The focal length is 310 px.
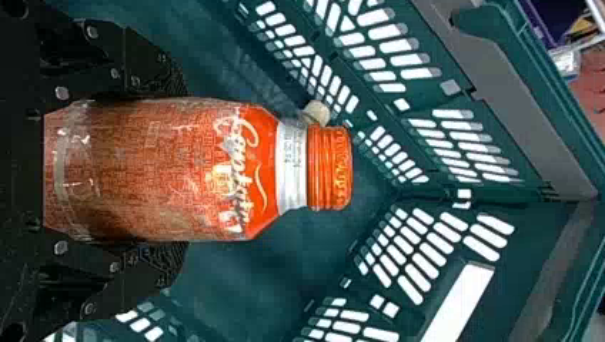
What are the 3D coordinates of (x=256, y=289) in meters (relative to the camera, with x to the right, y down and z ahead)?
(-0.054, 0.139, 0.357)

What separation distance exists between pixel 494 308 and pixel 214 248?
263 millimetres

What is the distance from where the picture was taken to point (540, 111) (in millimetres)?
193

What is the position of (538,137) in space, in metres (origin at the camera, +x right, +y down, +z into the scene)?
(0.160, -0.022, 0.207)

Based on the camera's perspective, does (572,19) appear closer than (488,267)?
No

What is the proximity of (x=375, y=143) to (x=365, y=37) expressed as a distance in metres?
0.141

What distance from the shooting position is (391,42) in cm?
22.9

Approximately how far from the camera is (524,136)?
0.214 m

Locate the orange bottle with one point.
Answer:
(171, 171)

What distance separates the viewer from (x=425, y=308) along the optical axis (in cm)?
25.7

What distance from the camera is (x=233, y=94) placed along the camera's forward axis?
1.153ft

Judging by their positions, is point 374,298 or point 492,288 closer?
point 492,288

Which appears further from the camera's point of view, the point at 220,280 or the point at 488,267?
the point at 220,280

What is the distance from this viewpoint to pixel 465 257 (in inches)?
10.45

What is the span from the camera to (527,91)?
0.188m

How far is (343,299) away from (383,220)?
11.5 centimetres

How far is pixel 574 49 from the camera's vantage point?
5.721 ft

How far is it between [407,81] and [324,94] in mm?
116
